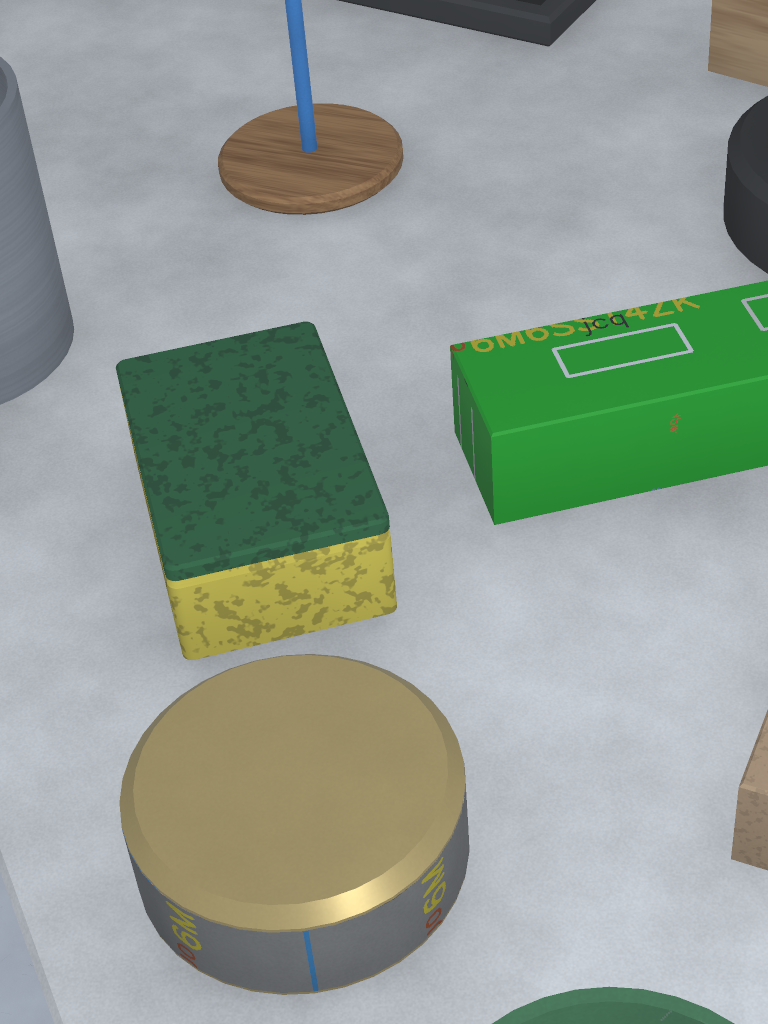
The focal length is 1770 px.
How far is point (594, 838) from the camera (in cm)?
45.3
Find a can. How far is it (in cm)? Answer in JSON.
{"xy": [297, 823], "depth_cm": 41.9}
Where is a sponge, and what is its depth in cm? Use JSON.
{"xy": [256, 490], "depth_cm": 50.1}
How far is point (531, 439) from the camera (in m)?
0.52
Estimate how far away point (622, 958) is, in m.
0.43
